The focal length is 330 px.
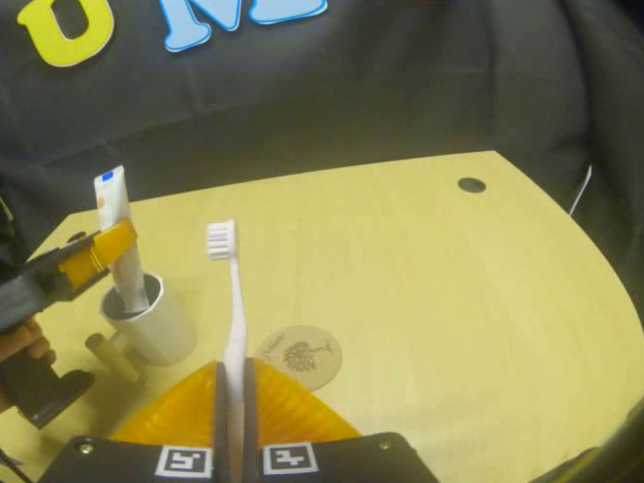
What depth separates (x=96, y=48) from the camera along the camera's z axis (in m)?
0.465

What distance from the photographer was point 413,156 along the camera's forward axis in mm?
637

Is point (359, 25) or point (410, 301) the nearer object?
point (410, 301)

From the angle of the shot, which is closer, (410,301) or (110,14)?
(410,301)

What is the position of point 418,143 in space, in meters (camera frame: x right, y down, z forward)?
(0.211, -0.221, 0.615)

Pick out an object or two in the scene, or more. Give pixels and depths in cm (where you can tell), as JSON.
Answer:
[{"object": "white cup", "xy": [153, 326], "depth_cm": 25.8}, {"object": "small tan cylinder", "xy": [114, 358], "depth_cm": 22.7}, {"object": "toothpaste", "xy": [114, 207]}, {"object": "toothbrush", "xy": [238, 336], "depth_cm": 15.4}, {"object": "round coaster", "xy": [301, 353], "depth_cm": 30.8}]

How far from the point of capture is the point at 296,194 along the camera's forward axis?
61.3 cm

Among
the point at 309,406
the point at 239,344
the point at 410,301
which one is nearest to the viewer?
the point at 309,406

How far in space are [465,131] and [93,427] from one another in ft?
2.643

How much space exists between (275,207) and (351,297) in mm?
280

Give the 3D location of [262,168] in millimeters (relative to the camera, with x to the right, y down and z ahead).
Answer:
(-128, -184, 677)

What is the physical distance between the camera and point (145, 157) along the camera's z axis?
26.15 inches

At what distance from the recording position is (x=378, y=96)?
1.799ft

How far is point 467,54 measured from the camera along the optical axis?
468 millimetres

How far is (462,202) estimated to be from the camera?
0.501m

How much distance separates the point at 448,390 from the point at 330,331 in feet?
0.486

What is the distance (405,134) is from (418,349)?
479mm

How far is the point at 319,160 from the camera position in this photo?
65.5cm
